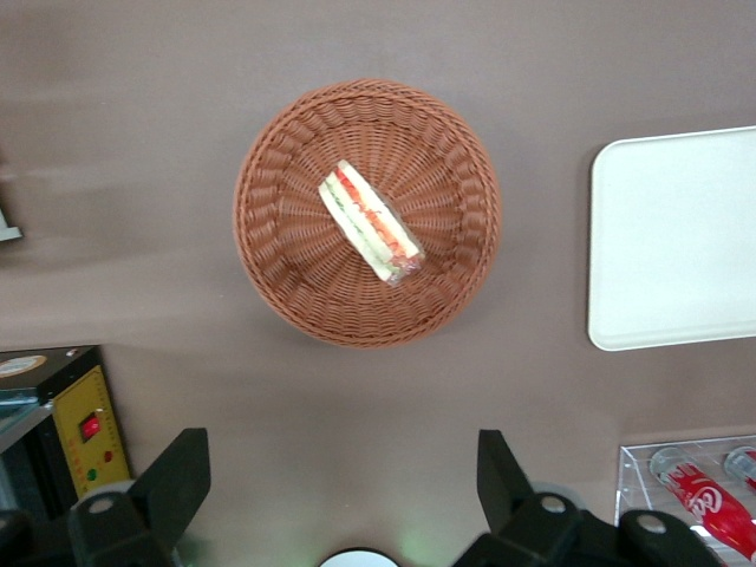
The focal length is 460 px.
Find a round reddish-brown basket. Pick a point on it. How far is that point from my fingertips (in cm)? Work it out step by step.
Where the fingertips would meet: at (347, 436), depth ≈ 16.3 cm
Round reddish-brown basket: at (284, 261), depth ≈ 55.3 cm
Forward = object depth - fingertip depth = 55.3 - 16.3 = 39.0 cm
Right of the fingertips ≈ -10.5 cm
Down from the fingertips ≈ -8.6 cm
Distance = sqrt(forward^2 + right^2 + down^2) = sqrt(39.0^2 + (-10.5)^2 + (-8.6)^2) = 41.3 cm
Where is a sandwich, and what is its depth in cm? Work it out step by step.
Location: (370, 223)
Edges: (347, 239), (388, 207)
Span in pixels = sqrt((388 - 347)^2 + (239 - 207)^2) = 52 px
Physical span ≈ 5.3 cm
Depth = focal length * physical span / span in pixels = 460 * 5.3 / 52 = 46.9 cm
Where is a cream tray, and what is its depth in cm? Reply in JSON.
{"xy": [679, 236], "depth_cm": 56.6}
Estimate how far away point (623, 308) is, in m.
0.59
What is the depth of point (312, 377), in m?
0.61
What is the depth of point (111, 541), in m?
0.09
